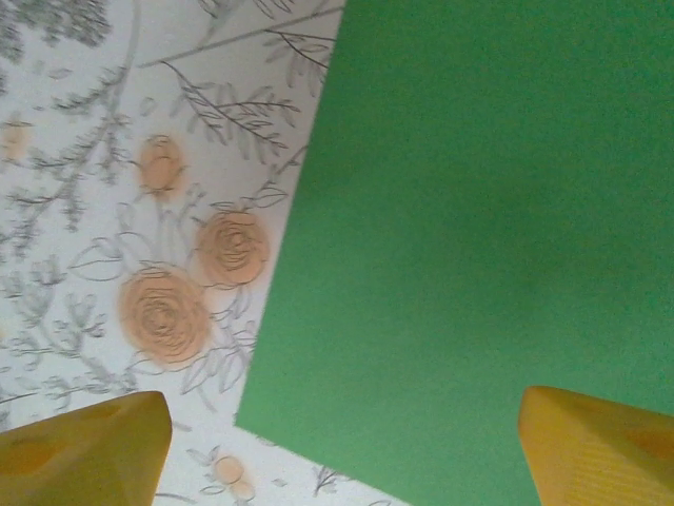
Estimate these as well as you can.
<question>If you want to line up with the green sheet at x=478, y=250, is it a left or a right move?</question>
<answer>Right</answer>
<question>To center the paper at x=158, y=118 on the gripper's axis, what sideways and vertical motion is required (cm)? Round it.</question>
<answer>Left 6 cm / up 5 cm</answer>
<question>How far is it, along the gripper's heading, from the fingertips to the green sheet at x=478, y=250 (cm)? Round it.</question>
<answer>Roughly 4 cm</answer>
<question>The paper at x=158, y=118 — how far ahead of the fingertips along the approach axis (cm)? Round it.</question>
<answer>Roughly 8 cm</answer>
